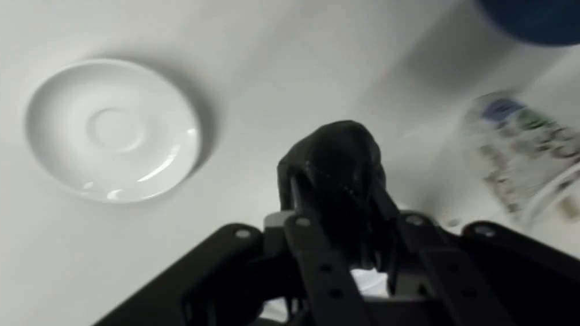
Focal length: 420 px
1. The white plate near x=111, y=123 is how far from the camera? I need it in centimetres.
About 31.2 cm.
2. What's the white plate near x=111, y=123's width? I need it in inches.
About 4.7 in.
